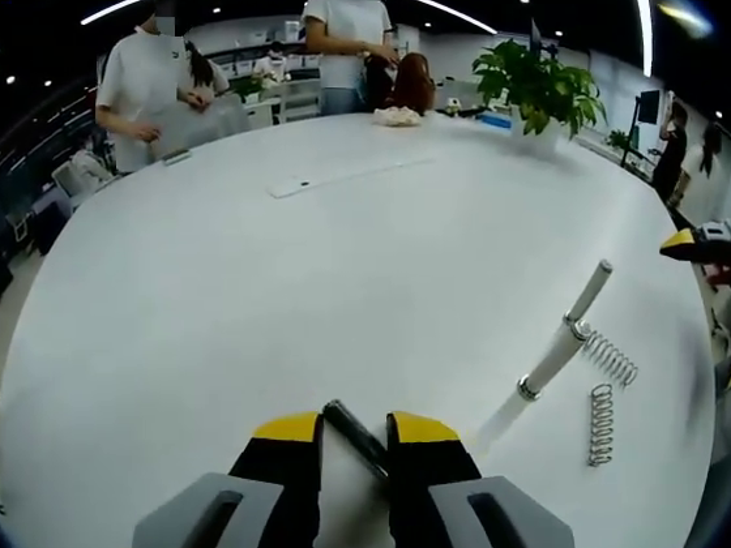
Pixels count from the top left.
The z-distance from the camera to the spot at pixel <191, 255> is 9.2 inches.
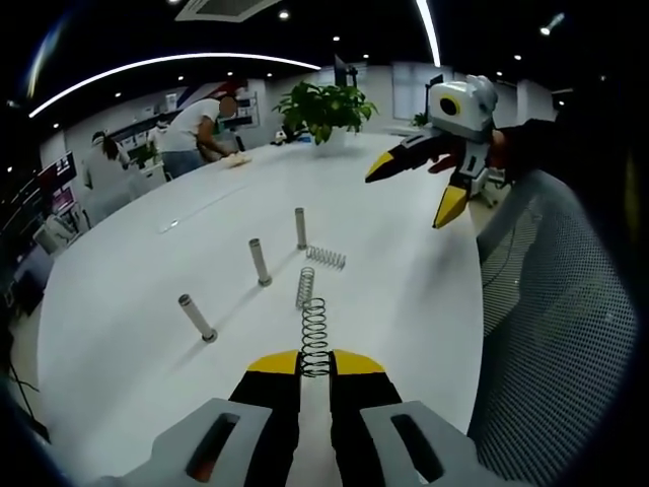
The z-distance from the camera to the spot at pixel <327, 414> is 5.0 inches.
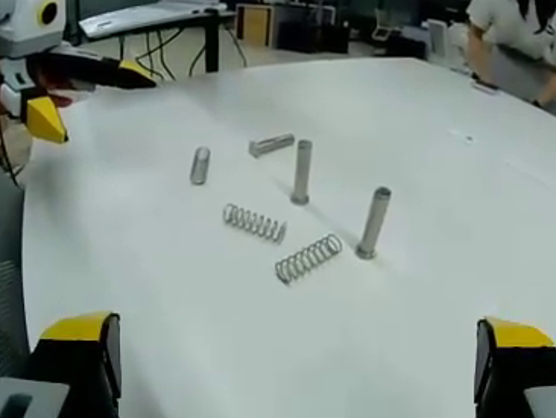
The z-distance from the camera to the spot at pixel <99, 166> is 12.8 inches.
